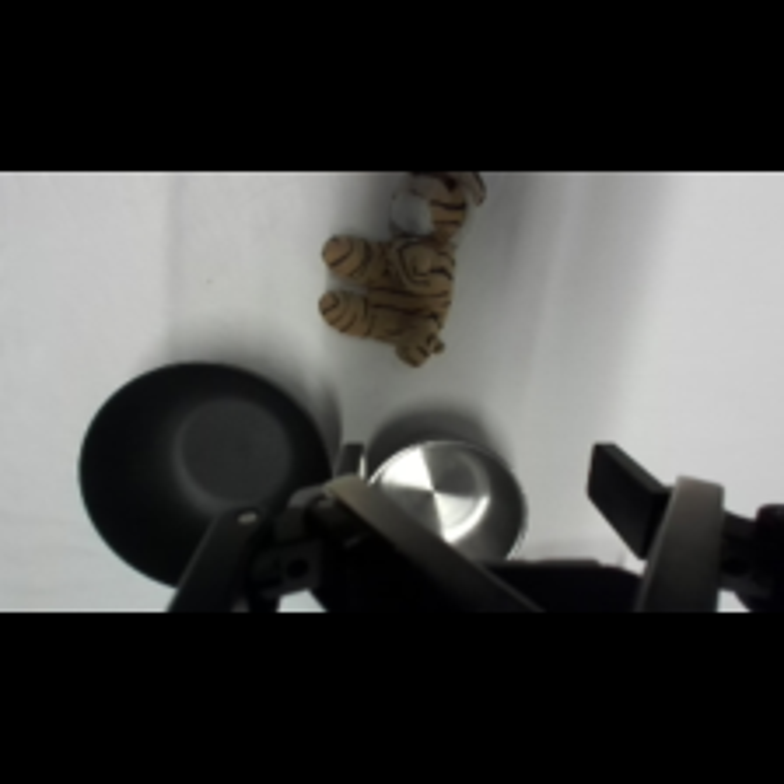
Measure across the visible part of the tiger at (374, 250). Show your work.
Real size ~ 9.2 cm
Edge pixels: (329, 238), (454, 272)
Size in the image = sqrt((454 - 329)**2 + (272 - 238)**2) = 130 px
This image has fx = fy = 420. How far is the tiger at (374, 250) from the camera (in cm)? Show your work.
Distance = focal length * real size / size in the image = 420 * 9.2 / 130 = 29.7 cm
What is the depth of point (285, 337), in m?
0.342
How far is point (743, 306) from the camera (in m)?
0.358
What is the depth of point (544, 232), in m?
0.335
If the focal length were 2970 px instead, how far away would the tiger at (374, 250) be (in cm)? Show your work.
Distance = focal length * real size / size in the image = 2970 * 9.2 / 130 = 210.2 cm
